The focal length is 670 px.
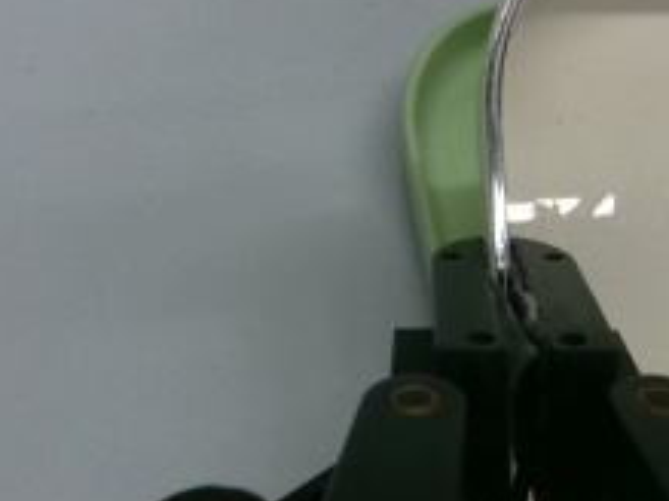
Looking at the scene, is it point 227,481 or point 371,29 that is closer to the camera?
point 227,481

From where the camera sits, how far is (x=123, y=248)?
15.6 cm

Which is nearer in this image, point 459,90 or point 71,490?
point 71,490

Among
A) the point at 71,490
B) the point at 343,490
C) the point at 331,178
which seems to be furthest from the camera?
the point at 331,178

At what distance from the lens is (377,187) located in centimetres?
16.4

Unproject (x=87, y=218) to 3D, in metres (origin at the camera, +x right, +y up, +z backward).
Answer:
(-0.054, 0.007, -0.157)

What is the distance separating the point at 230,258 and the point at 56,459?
0.175 ft

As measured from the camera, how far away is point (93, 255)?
0.155m

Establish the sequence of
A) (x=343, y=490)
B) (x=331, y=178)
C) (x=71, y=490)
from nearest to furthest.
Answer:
(x=343, y=490) < (x=71, y=490) < (x=331, y=178)

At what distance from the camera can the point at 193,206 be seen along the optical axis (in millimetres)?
159

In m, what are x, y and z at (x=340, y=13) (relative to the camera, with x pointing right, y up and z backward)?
(0.002, 0.062, -0.174)

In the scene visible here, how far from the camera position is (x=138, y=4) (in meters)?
0.170

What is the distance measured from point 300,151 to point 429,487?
0.115m

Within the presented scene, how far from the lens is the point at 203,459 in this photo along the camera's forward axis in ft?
0.478

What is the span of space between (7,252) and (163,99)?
1.88 inches

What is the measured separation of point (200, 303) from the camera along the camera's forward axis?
154 mm

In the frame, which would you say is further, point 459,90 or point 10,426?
point 459,90

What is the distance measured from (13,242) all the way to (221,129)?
0.166 ft

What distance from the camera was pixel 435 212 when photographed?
16.0 centimetres

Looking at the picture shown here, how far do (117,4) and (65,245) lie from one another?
6.1cm

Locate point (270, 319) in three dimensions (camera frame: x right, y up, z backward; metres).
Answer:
(-0.014, -0.016, -0.155)

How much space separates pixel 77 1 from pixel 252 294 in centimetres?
8.3

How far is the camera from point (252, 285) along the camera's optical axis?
0.512 ft
